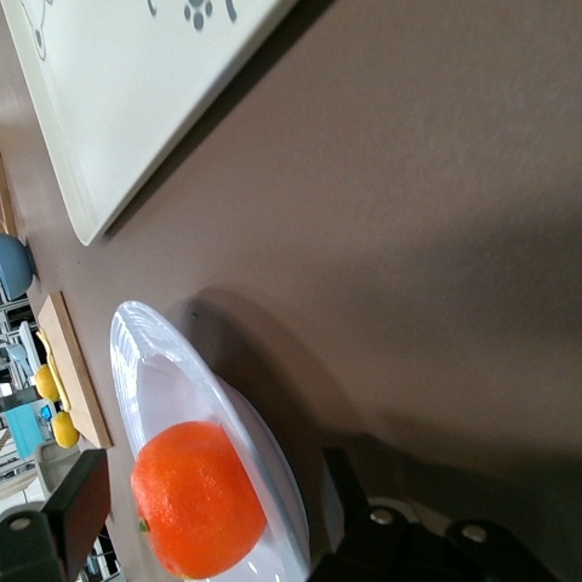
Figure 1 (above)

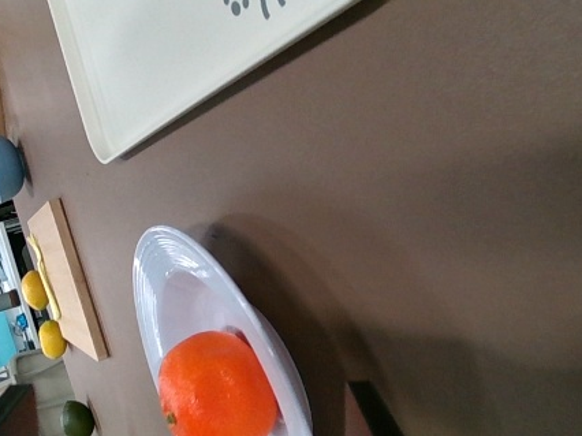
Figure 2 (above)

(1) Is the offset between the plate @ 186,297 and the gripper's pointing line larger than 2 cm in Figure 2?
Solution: yes
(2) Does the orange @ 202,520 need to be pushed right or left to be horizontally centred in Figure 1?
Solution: right
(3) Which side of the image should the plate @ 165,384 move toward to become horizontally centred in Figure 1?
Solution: right
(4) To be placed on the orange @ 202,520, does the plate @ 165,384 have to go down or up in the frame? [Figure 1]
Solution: down
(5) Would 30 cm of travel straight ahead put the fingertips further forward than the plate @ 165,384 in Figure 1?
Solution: yes
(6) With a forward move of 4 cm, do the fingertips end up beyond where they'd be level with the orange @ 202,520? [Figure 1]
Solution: yes
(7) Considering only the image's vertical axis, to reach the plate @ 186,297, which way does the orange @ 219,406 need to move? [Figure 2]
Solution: up
